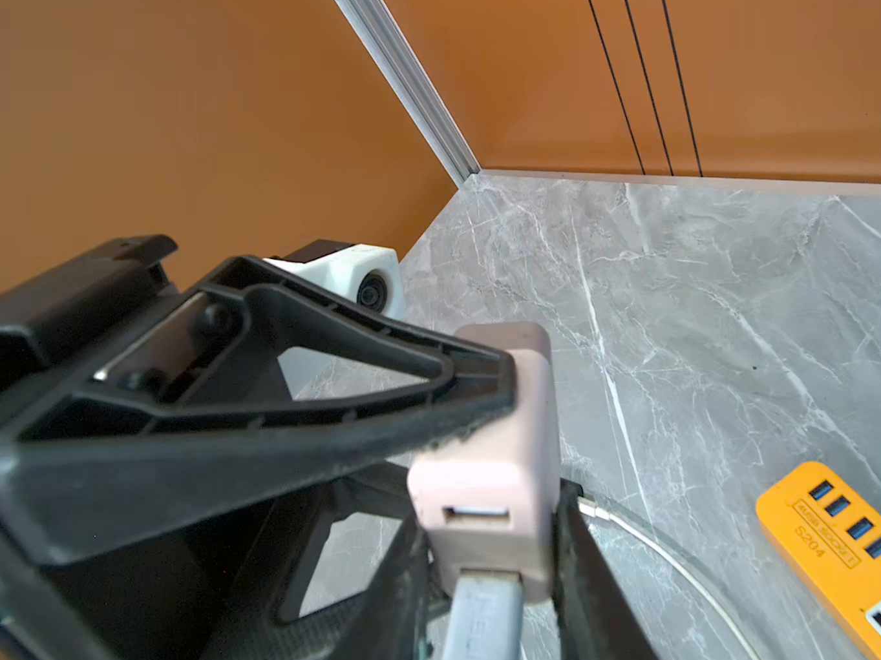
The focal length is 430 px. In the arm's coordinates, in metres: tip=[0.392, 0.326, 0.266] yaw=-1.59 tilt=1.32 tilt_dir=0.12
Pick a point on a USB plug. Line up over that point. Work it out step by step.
USB plug: at (482, 623)
Spot straight below the gripper: (496, 531)
Offset right in the image ≈ 0.000 m
Offset up in the image ≈ -0.017 m
Image right, in the arm's axes = (cos(yaw), sin(yaw)) = (cos(-1.59), sin(-1.59)) = (-0.019, -1.000)
Image up, in the arm's axes = (-sin(yaw), cos(yaw)) = (1.000, -0.019)
Move = offset right * image right + offset up * image up = 0.000 * (-0.019, -1.000) + (-0.017) * (1.000, -0.019) = (-0.017, 0.000) m
New position = tip + move = (0.392, 0.326) + (-0.017, 0.000) = (0.375, 0.326) m
Length of the move = sqrt((-0.017)^2 + 0.000^2) = 0.017 m
Lined up to begin with (within 0.02 m)? 0.017 < 0.02, so yes
